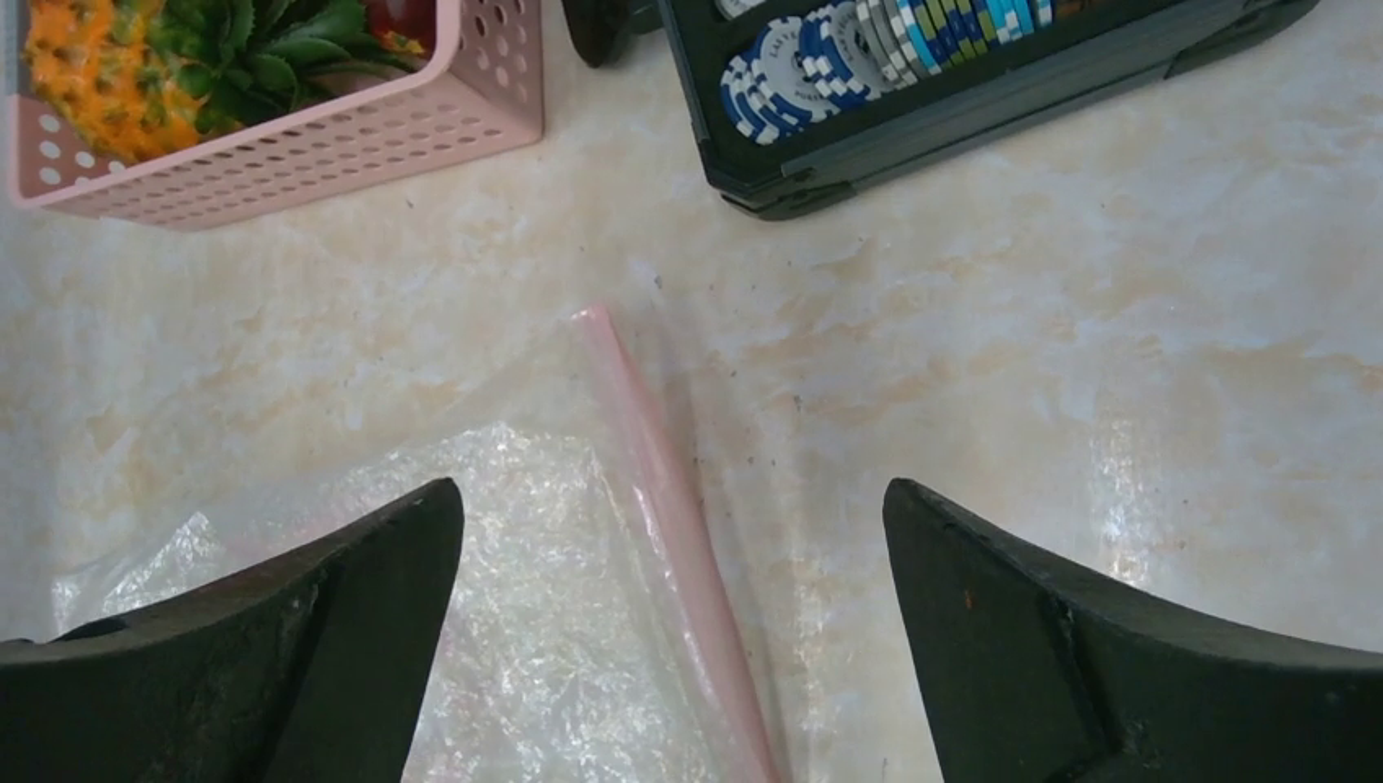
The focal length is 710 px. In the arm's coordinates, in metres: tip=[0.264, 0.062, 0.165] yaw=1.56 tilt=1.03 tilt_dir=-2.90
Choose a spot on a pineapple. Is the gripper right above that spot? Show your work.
Pineapple: pixel (160, 72)
Where the gripper would land: (818, 484)
Offset right in the picture ≈ -0.290 m
Offset up in the picture ≈ 0.190 m
Picture right, in the arm's axes = (cos(yaw), sin(yaw)) = (cos(1.56), sin(1.56)) = (0.011, 1.000)
Picture up, in the arm's axes = (-sin(yaw), cos(yaw)) = (-1.000, 0.011)
Move = offset right × picture right + offset up × picture up = -0.290 × (0.011, 1.000) + 0.190 × (-1.000, 0.011) = (-0.193, -0.288) m
Target = tip + move = (0.264, 0.062) + (-0.193, -0.288) = (0.071, -0.226) m
Length of the move = √((-0.193)² + (-0.288)²) = 0.347 m
Lined up (within 0.02 m)? 0.347 ≥ 0.02, so no
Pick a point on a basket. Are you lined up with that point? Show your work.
Basket: pixel (454, 113)
Where the gripper would land: (818, 484)
Offset right in the picture ≈ -0.145 m
Offset up in the picture ≈ 0.158 m
Picture right, in the arm's axes = (cos(yaw), sin(yaw)) = (cos(1.56), sin(1.56)) = (0.011, 1.000)
Picture up, in the arm's axes = (-sin(yaw), cos(yaw)) = (-1.000, 0.011)
Move = offset right × picture right + offset up × picture up = -0.145 × (0.011, 1.000) + 0.158 × (-1.000, 0.011) = (-0.160, -0.143) m
Target = tip + move = (0.264, 0.062) + (-0.160, -0.143) = (0.104, -0.081) m
Length of the move = √((-0.160)² + (-0.143)²) = 0.215 m
Lined up (within 0.02 m)? 0.215 ≥ 0.02, so no
